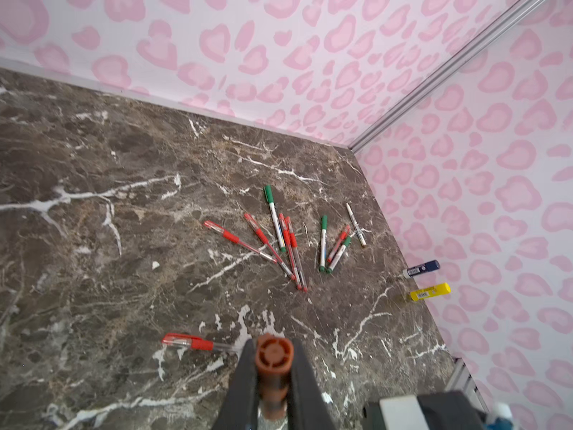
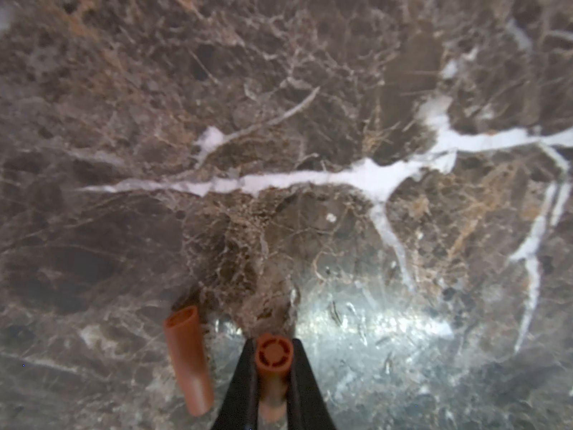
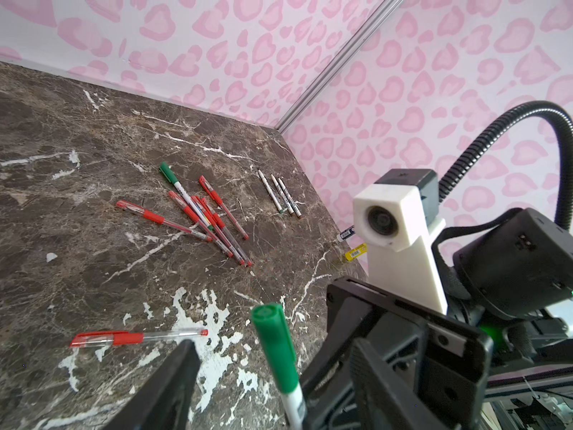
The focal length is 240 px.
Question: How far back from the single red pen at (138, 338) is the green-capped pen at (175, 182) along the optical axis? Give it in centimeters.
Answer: 15.4

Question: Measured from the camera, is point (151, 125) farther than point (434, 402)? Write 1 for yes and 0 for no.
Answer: 1

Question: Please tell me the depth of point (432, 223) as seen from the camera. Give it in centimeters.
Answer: 15.7

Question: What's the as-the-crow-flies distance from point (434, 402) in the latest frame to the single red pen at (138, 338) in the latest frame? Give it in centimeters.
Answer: 28.1

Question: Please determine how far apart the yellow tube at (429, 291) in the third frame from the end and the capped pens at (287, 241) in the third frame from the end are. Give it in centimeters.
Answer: 46.8

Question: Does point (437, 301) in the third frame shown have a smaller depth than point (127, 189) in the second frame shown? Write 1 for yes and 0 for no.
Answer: 0

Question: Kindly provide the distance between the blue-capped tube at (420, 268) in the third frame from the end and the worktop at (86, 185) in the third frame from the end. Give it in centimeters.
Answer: 79.8

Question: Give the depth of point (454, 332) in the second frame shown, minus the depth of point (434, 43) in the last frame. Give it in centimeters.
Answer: -59.1

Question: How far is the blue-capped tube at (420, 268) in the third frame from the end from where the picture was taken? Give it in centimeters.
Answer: 72.4

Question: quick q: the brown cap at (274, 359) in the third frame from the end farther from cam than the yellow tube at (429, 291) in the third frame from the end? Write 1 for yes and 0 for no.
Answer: 0

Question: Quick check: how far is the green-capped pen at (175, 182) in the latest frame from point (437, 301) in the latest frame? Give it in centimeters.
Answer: 40.3

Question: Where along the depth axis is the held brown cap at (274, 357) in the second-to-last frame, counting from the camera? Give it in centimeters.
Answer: 8.0

